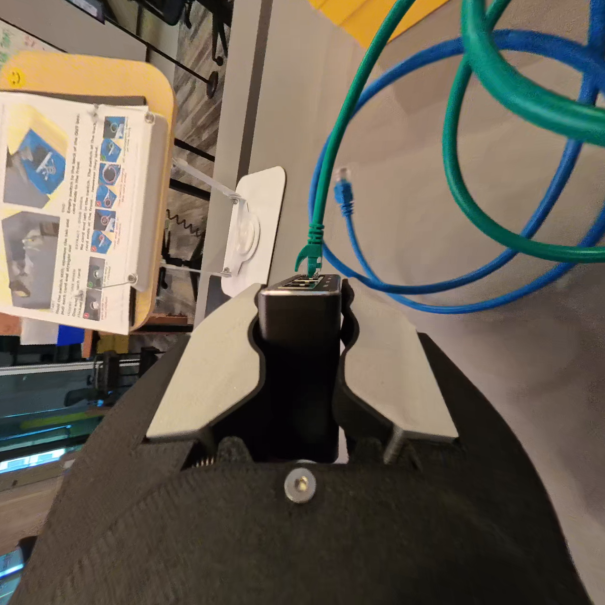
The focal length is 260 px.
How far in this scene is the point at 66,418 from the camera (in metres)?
3.677

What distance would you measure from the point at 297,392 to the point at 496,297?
6.88 inches

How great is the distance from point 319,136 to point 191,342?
352mm

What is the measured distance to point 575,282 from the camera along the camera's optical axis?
15.8 cm

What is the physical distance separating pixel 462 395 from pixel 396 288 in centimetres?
11.4

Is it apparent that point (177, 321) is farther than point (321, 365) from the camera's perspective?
Yes

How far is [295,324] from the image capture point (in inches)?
3.46

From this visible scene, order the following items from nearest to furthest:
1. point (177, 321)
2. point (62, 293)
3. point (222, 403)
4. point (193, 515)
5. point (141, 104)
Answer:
point (193, 515) → point (222, 403) → point (141, 104) → point (62, 293) → point (177, 321)

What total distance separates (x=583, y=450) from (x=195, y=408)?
21.6 cm

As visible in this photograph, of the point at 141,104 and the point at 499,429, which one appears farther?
the point at 141,104

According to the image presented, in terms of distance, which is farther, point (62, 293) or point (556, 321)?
point (62, 293)

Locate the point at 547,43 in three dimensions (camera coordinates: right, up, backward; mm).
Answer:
(91, 96, -98)

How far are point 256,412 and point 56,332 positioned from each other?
1752mm

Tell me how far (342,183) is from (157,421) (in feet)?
0.506

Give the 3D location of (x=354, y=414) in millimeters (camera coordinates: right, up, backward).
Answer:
(14, -30, -69)

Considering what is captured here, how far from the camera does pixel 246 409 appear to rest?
6.8cm

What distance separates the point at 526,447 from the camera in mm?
169

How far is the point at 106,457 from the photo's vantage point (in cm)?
5.7

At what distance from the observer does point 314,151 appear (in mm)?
352

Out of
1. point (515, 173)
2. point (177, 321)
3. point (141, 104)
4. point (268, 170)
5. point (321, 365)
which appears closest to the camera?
point (321, 365)

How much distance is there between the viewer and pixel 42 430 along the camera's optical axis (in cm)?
354.7

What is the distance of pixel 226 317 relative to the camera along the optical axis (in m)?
0.099

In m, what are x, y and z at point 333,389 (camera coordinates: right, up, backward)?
(0.011, -0.031, -0.091)
